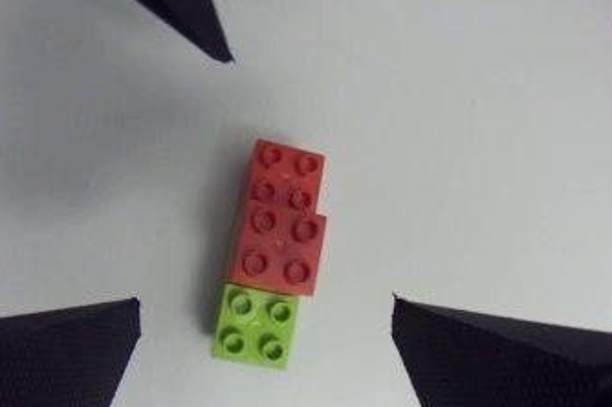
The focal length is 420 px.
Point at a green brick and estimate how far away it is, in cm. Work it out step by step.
Location: (257, 312)
Opposite edges: (218, 319), (292, 333)
Size in the image = sqrt((292 - 218)^2 + (333 - 319)^2) = 75 px
Actual size: about 3.0 cm
Depth = focal length * actual size / size in the image = 420 * 3.0 / 75 = 16.8 cm
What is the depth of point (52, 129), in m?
0.191
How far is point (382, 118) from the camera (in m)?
0.227
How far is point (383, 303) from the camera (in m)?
0.205
